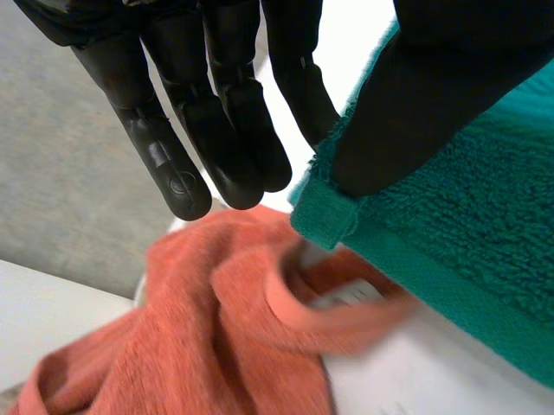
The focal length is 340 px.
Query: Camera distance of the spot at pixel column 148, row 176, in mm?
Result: About 634 mm from the camera.
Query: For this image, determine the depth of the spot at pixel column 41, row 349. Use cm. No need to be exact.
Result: It's roughly 47 cm from the lens.
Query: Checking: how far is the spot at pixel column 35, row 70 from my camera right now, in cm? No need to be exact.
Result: Depth: 52 cm.
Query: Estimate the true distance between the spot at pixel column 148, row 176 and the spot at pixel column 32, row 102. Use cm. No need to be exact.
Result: I'd say 21 cm.
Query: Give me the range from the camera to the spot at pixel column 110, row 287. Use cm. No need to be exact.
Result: It's about 67 cm away.
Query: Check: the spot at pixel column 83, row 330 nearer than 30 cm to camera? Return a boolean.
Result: false
